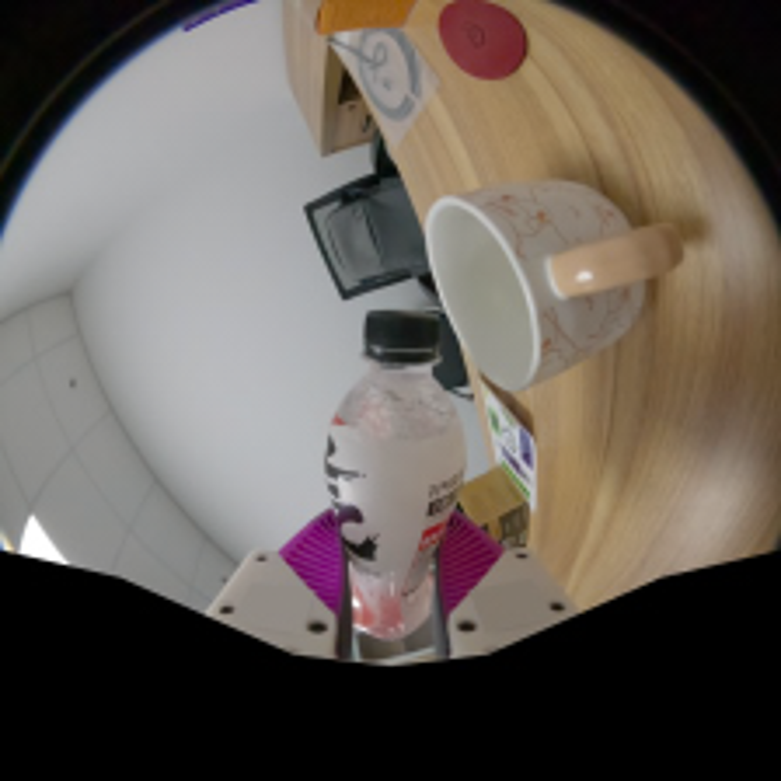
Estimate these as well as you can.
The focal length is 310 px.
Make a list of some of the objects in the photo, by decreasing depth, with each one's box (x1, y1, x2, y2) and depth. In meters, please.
black office chair: [303, 132, 467, 394], 0.875 m
cardboard box: [460, 467, 530, 547], 0.447 m
white mug: [425, 181, 683, 390], 0.078 m

